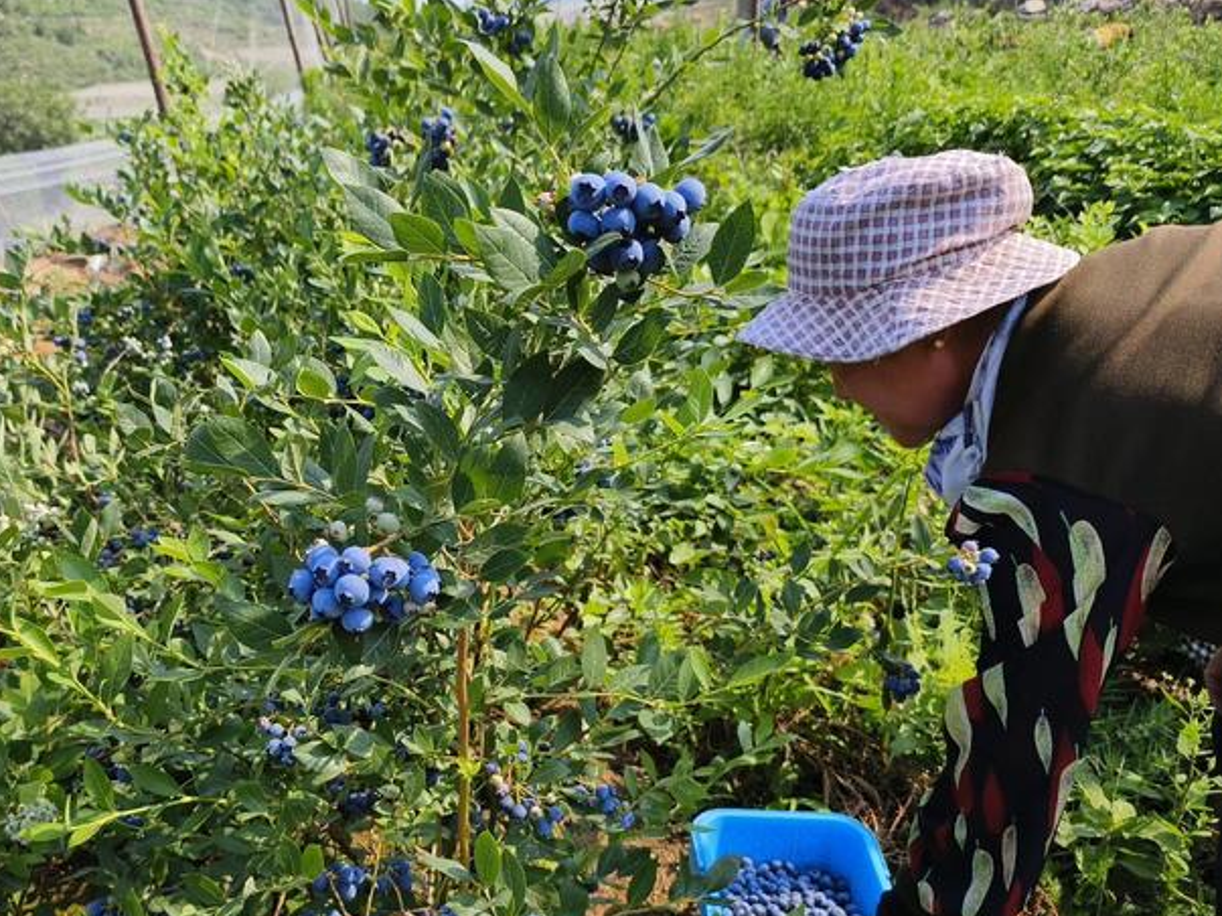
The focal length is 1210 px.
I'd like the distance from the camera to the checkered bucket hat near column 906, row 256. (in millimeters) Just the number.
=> 964
